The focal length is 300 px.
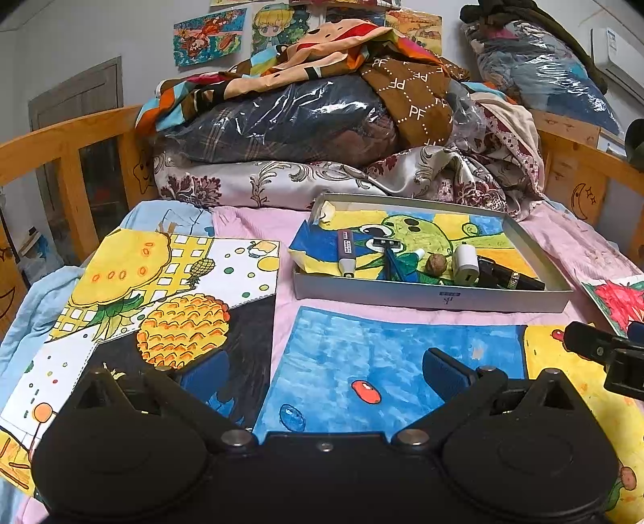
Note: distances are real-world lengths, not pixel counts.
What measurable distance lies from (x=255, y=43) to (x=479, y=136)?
3.458 feet

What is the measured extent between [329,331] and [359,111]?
0.434m

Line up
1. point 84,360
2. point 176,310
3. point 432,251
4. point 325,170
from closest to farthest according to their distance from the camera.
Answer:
point 84,360, point 176,310, point 432,251, point 325,170

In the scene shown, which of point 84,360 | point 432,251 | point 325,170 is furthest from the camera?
point 325,170

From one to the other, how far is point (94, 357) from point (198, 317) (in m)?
0.120

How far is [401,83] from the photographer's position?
51.8 cm

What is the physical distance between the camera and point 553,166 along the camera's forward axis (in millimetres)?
675

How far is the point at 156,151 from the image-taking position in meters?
0.541

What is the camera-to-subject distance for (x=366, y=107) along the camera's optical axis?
1.682 ft

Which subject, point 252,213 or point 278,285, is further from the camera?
point 252,213

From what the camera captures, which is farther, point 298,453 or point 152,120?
point 152,120

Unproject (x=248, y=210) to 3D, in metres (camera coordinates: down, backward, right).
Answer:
(-0.117, -0.500, -0.133)

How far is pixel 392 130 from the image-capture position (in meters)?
0.538

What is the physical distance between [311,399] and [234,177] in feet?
1.422

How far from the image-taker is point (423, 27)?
924mm

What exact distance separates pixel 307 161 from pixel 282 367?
431 millimetres

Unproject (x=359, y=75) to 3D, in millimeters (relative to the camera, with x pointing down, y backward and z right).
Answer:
(-434, -536, 72)

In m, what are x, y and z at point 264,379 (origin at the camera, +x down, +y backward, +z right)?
(0.082, -0.235, -0.050)

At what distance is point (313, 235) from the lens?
41.8cm

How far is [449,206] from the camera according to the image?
1.675 ft

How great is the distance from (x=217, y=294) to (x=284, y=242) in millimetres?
135

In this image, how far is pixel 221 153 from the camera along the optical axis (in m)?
0.507

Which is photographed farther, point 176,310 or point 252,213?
point 252,213
